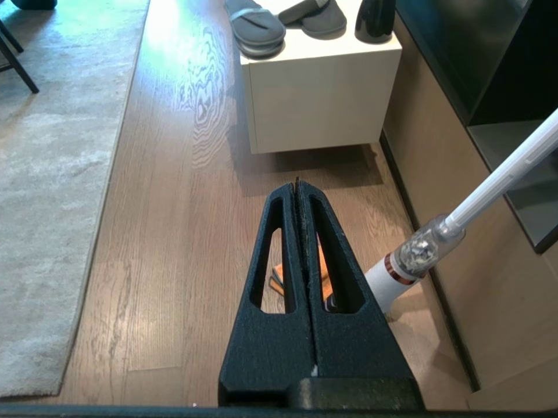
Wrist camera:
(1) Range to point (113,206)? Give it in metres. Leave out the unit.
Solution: 1.129
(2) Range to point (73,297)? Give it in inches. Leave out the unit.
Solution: 37.4
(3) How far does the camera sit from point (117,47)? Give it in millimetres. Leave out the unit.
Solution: 1669
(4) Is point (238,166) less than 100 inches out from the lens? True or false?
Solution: true
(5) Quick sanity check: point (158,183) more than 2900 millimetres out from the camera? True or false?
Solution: false
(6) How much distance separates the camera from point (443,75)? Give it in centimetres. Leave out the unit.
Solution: 82.5
